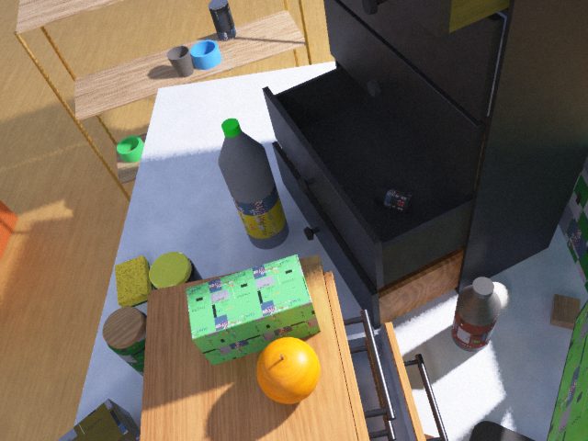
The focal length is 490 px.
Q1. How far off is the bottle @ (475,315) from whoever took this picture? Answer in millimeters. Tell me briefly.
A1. The camera sees the bottle @ (475,315) at a depth of 740 mm.

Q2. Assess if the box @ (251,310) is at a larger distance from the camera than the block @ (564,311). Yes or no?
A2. No

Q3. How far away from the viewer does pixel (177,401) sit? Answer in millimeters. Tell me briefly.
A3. Pixel (177,401) sits 560 mm from the camera.

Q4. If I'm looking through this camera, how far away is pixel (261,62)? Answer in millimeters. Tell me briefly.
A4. The range from the camera to pixel (261,62) is 2654 mm.

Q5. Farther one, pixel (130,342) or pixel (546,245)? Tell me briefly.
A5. For pixel (130,342) versus pixel (546,245), the deeper object is pixel (546,245).

